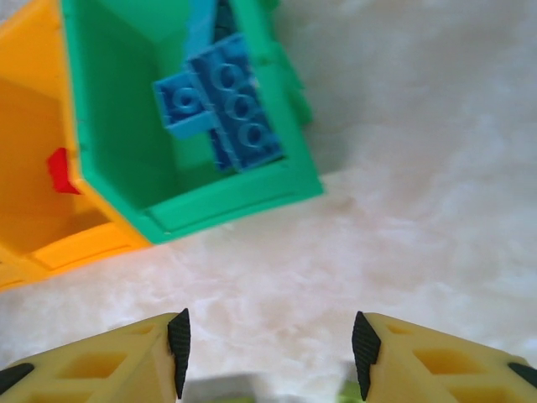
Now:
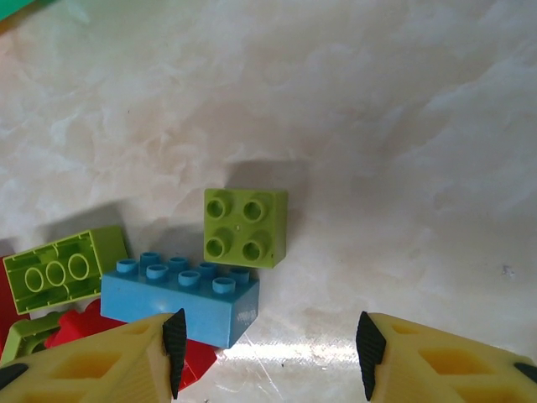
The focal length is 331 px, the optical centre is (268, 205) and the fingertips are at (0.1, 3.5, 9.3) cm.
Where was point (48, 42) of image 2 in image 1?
[197, 239]
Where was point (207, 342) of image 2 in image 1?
out of view
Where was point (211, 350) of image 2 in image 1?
out of view
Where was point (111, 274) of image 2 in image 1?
out of view
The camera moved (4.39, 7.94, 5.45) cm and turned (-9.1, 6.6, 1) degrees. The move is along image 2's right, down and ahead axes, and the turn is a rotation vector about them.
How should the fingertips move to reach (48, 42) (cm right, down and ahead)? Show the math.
In image 1: (197, 239)
Lens distortion: small
Corrected for the turn = (197, 239) rotated by (9.1, -6.6, -1) degrees = (156, 188)
Shift in y = 188 - 42 = 146 px
Pixels from centre = 188 - 205 = -17 px
Depth = (focal length · move down - pixels from centre · move ahead) / shift = (331 · 7.94 - (-17) · 5.45) / 146 = (2628.14 - (-92.65)) / 146 = 2720.79 / 146 = 18.6 cm
Right of the camera ≈ -12.6 cm
Down from the camera ≈ -9.3 cm
From the fingertips = (right, down, depth) - fingertips = (-12.6, -9.3, 18.6) - (0.1, 3.5, 9.3) = (-12.7, -12.8, 9.3) cm
Is that point where the fingertips would close? no
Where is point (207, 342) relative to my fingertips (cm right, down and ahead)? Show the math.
In image 1: out of view, so can't triangulate
Estimated depth ≈ 13.0 cm
Right of the camera = (x - centre x) · depth / focal length = (207 - 268) · 13.0 / 331 = -2.4 cm
Down from the camera = (y - centre y) · depth / focal length = (342 - 205) · 13.0 / 331 = 5.4 cm
From the fingertips = (right, down, depth) - fingertips = (-2.4, 5.4, 13.0) - (0.1, 3.5, 9.3) = (-2.5, 1.9, 3.7) cm
Is that point where the fingertips would close? no
